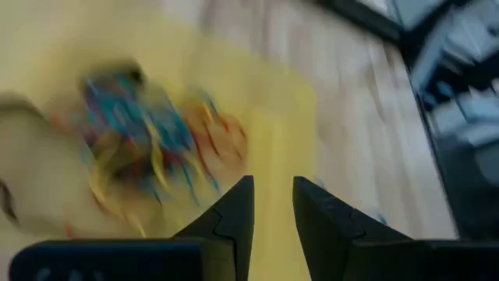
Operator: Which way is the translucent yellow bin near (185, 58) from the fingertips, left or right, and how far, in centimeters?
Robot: Left by 8.5 centimeters
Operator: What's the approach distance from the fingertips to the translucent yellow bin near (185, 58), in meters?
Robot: Roughly 0.202 meters
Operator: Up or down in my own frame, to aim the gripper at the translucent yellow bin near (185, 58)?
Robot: Up
